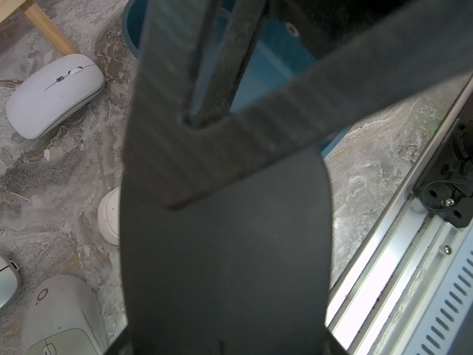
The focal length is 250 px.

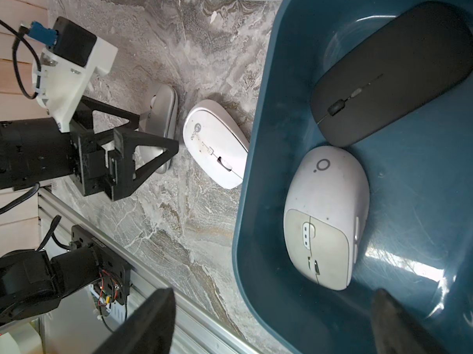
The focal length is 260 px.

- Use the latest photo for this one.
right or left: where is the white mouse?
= right
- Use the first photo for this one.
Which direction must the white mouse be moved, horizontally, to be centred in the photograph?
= right
